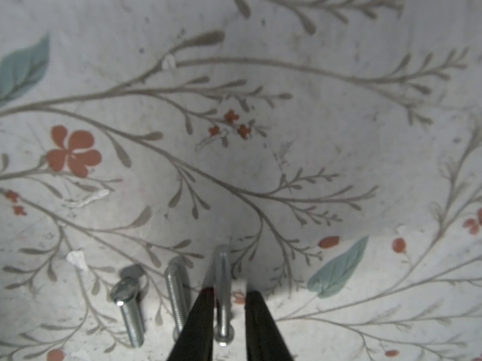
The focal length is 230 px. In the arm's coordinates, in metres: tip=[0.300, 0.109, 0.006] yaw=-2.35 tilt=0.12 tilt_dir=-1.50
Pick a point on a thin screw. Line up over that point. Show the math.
Thin screw: pixel (173, 280)
Going straight down, the gripper lands at: (233, 303)
Error right in the image: about -0.024 m
Error up in the image: about 0.013 m
Image right, in the arm's axes = (cos(yaw), sin(yaw)) = (cos(-2.35), sin(-2.35)) = (-0.703, -0.711)
Image up, in the arm's axes = (-sin(yaw), cos(yaw)) = (0.711, -0.703)
Move = error right * image right + error up * image up = -0.024 * (-0.703, -0.711) + 0.013 * (0.711, -0.703) = (0.026, 0.008) m
Goal = tip + move = (0.300, 0.109) + (0.026, 0.008) = (0.326, 0.117) m
Length of the move = sqrt(0.026^2 + 0.008^2) = 0.027 m
Lined up before moving (within 0.02 m)? 0.027 >= 0.02, so no
